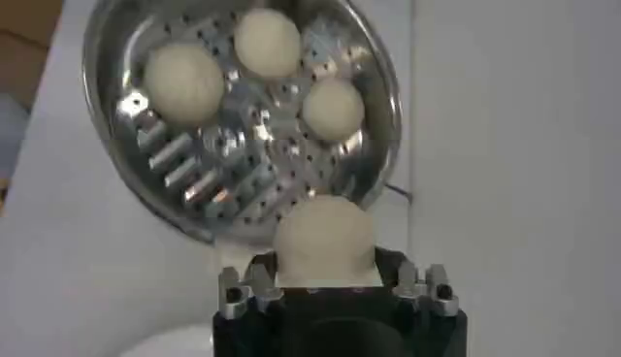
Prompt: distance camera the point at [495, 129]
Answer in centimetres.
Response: I'd estimate 47.2 cm.

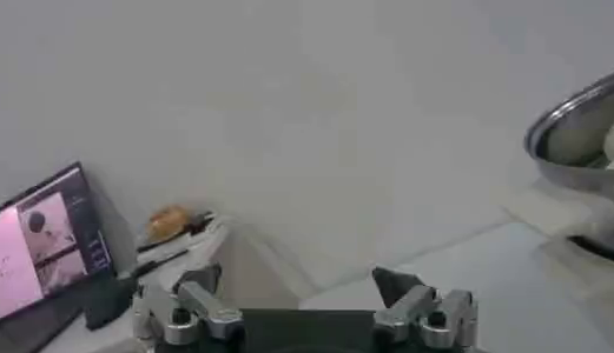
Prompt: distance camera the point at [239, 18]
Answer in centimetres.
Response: I'd estimate 66.4 cm.

